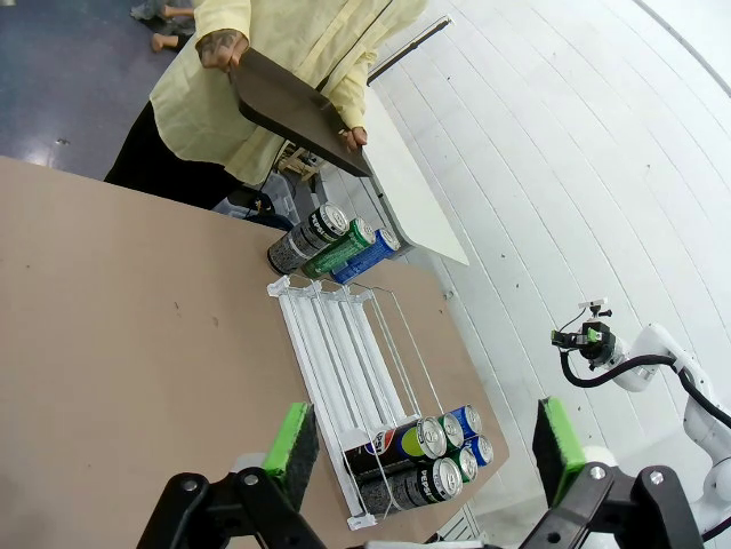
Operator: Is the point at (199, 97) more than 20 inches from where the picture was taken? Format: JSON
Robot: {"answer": true}
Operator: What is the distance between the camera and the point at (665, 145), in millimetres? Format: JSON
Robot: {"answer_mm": 1619}
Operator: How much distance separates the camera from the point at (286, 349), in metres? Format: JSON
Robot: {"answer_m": 0.587}
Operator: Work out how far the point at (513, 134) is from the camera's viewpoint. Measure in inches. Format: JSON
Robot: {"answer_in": 83.1}
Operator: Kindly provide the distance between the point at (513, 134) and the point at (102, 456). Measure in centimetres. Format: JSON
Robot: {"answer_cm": 231.5}
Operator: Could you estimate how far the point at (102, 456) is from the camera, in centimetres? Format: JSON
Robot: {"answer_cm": 30.9}
